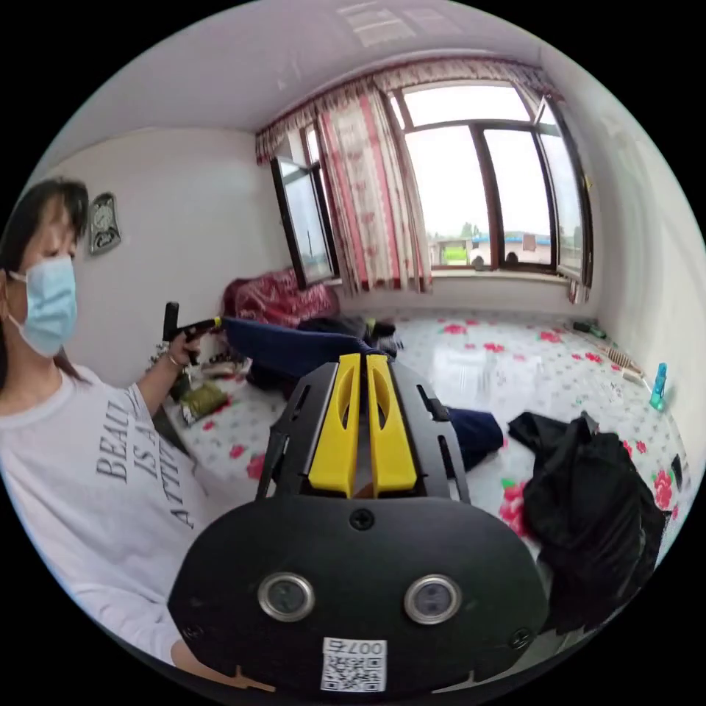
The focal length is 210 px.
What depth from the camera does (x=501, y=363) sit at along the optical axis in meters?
1.204

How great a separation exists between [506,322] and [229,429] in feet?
8.275

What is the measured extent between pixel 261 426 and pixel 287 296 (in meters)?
1.617

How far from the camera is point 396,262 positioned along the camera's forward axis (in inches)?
85.13

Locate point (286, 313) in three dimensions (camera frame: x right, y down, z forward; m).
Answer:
(-0.754, -0.492, 2.147)

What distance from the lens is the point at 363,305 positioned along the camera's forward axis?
262.7cm

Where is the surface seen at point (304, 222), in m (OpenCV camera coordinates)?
(-0.665, -1.761, 2.284)

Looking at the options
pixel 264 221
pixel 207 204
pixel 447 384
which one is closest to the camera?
pixel 447 384

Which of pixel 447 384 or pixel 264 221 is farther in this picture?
pixel 264 221

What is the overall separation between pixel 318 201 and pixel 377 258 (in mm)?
1155

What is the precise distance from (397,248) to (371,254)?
33.4 cm

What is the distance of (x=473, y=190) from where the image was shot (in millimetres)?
1586

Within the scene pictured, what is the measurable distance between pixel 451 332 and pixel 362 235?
4.804 feet

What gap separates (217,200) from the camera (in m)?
1.679

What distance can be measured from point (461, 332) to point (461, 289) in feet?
2.010

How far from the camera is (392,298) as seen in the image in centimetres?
241.2

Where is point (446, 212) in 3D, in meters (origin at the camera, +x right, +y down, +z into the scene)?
(1.020, -1.647, 1.843)

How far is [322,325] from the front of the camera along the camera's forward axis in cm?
112.1

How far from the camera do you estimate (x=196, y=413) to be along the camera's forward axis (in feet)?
3.748

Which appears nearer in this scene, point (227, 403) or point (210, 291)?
point (227, 403)

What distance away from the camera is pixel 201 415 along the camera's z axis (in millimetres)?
1173

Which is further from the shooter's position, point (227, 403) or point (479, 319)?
point (479, 319)

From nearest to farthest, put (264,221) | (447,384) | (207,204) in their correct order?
(447,384), (207,204), (264,221)
